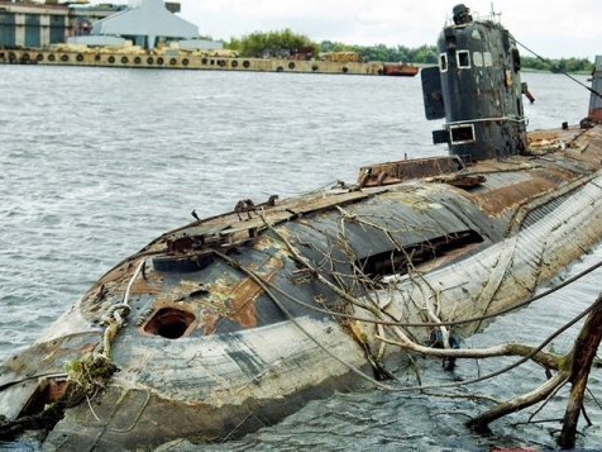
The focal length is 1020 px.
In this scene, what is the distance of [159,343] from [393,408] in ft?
12.0

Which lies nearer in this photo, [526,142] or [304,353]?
[304,353]

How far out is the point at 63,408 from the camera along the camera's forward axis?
37.4 feet

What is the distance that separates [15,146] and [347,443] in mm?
33073

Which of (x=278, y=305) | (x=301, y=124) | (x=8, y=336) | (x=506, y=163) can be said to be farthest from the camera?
(x=301, y=124)

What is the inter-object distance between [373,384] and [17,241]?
44.9 ft

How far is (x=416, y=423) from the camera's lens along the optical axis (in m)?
13.6

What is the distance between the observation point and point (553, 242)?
2145 centimetres

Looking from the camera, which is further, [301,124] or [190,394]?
[301,124]

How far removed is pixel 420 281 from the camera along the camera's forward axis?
622 inches

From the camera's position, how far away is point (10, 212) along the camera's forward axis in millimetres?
28248

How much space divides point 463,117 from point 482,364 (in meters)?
10.2

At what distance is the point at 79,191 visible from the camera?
32.3 meters

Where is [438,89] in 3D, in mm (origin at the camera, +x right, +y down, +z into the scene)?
(3618, -3602, 26906)

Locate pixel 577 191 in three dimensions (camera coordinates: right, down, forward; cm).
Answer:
(679, -84, 2513)

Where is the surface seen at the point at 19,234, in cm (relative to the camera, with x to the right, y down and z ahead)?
(-706, 22, 2544)

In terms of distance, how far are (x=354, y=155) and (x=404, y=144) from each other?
6.33 metres

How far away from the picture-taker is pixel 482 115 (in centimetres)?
2514

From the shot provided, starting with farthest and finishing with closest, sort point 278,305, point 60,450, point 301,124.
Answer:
point 301,124, point 278,305, point 60,450

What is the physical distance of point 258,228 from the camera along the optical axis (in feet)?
49.0

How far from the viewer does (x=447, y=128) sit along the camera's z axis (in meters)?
25.5

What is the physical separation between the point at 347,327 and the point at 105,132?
38.6 meters

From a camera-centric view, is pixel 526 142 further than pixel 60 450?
Yes
